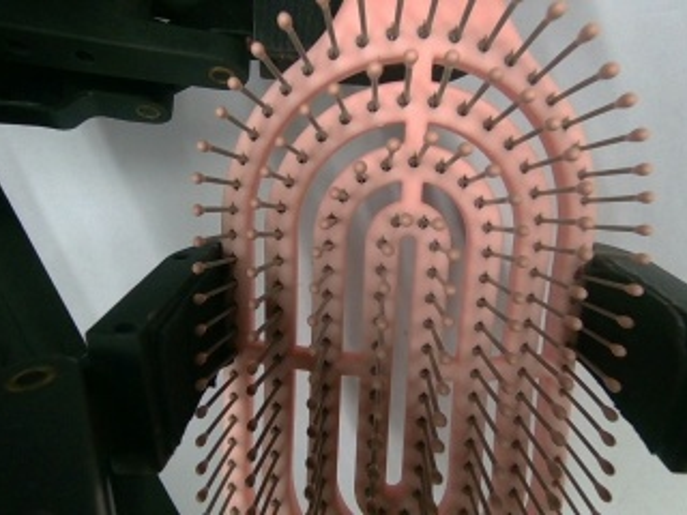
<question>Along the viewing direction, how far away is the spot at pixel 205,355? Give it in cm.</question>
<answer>The spot at pixel 205,355 lies at roughly 7.8 cm from the camera.</answer>
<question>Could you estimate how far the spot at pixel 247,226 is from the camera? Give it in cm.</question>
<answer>The picture puts the spot at pixel 247,226 at a depth of 8.5 cm.</answer>
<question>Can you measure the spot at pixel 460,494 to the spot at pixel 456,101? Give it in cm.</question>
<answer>The straight-line distance between the spot at pixel 460,494 and the spot at pixel 456,101 is 7.3 cm.</answer>
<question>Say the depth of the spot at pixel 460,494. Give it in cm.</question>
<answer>From the lens, the spot at pixel 460,494 is about 8.9 cm away.</answer>
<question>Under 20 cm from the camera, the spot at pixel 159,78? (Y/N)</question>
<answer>Y</answer>
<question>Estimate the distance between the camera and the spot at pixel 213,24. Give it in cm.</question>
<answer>Measured from the camera, the spot at pixel 213,24 is 9.3 cm away.</answer>
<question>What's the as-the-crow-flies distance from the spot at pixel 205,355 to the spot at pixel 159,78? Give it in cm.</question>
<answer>Straight-line distance, the spot at pixel 205,355 to the spot at pixel 159,78: 5.6 cm.</answer>
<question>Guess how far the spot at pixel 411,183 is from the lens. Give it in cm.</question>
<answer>The distance between the lens and the spot at pixel 411,183 is 8.1 cm.</answer>
